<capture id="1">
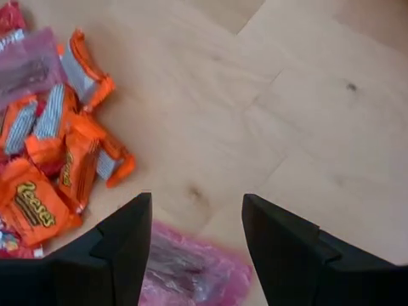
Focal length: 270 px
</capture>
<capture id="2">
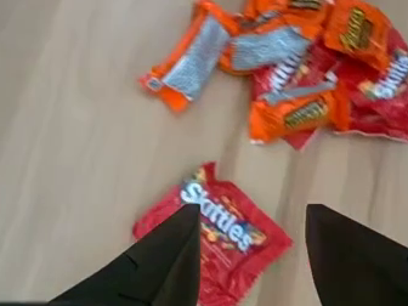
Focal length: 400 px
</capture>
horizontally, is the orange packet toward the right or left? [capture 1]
left
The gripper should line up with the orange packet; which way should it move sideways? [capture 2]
right
